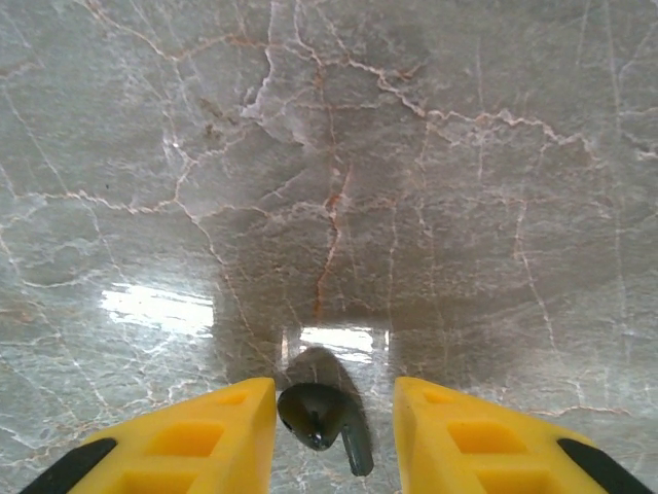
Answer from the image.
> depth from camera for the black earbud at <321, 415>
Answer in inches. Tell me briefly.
Estimated at 3.7 inches.
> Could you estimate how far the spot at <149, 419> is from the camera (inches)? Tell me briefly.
Roughly 2.7 inches.
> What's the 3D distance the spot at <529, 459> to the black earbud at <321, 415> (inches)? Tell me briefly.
Best guess: 1.9 inches.
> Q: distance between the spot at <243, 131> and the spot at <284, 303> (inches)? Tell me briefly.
1.5 inches or so.
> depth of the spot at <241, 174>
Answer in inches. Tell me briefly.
3.2 inches, roughly.
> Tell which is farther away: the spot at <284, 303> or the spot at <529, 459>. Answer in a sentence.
I think the spot at <284, 303>.
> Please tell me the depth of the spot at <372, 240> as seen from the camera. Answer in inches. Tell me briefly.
Roughly 3.3 inches.
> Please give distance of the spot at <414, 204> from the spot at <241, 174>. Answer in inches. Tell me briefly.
Close to 1.4 inches.
